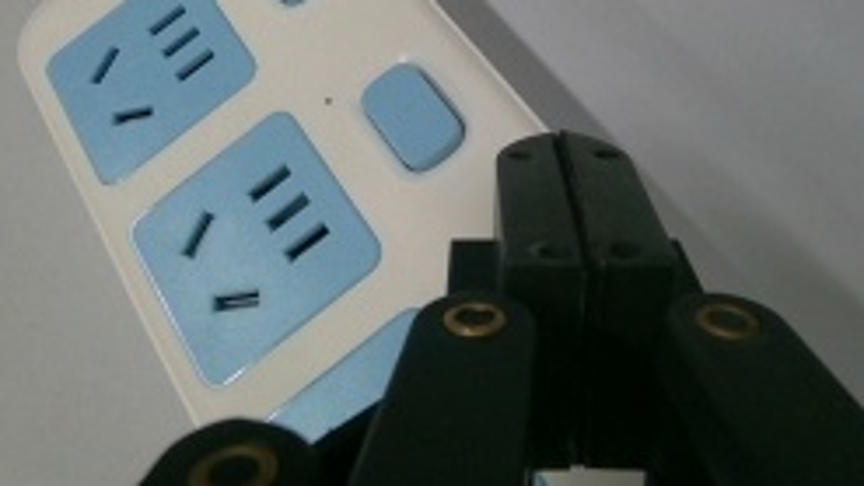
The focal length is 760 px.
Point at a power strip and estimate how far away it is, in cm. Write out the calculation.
Location: (281, 113)
Endpoints: (119, 267), (449, 19)
Size in pixels = sqrt((449 - 119)^2 + (267 - 19)^2) = 413 px
Physical size: about 6.9 cm
Depth = focal length * physical size / size in pixels = 760 * 6.9 / 413 = 12.7 cm
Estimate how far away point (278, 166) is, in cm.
12.6
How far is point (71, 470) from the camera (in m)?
0.15
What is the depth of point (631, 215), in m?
0.08
